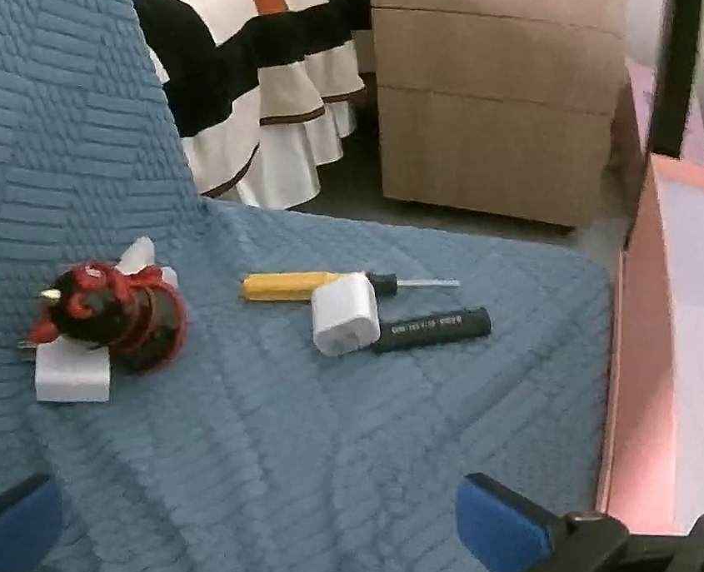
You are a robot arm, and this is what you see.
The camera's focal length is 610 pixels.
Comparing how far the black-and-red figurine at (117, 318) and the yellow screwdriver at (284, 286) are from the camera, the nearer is the black-and-red figurine.
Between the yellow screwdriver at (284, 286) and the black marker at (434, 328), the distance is 0.113 meters.
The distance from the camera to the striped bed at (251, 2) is 0.699 meters.
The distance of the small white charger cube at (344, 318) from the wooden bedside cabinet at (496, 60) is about 0.670 meters.
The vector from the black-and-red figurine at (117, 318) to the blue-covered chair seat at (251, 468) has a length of 0.125 meters.
